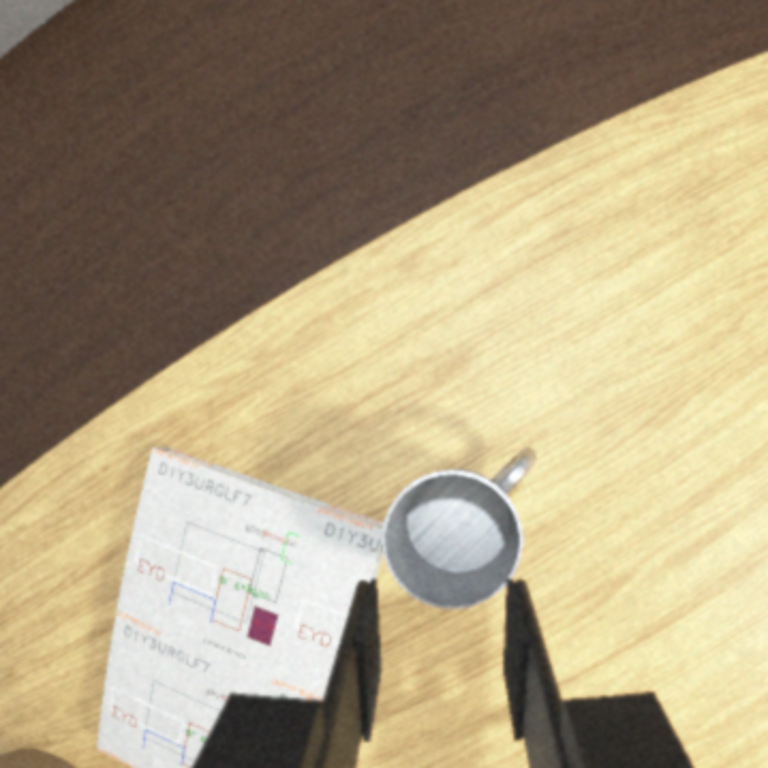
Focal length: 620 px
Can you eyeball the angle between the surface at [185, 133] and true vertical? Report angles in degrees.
90
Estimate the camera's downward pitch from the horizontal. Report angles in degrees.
79
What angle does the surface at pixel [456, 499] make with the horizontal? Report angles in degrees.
0
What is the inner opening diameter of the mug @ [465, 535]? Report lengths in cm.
7
